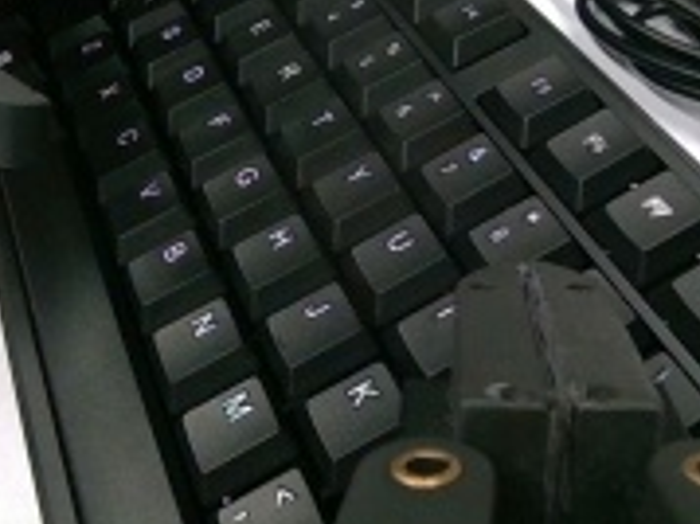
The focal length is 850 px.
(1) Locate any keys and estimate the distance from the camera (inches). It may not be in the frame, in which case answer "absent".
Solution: (256,185), 6.7 in
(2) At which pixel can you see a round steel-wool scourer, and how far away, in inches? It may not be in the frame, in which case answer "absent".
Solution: absent
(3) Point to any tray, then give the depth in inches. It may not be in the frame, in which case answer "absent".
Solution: absent
